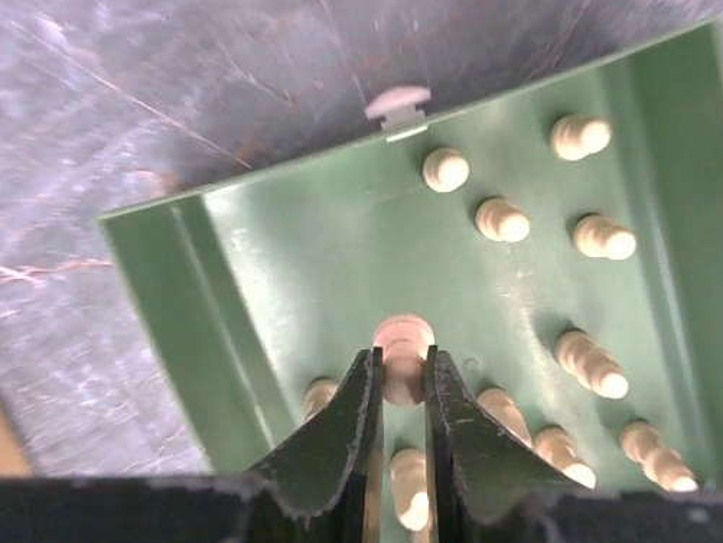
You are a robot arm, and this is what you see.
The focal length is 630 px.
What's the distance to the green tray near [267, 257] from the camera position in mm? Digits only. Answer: 239
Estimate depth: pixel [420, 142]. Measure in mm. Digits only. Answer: 232
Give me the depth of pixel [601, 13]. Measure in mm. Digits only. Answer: 227
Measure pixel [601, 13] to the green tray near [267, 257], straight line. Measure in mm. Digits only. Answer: 154
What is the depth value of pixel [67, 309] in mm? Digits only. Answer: 243
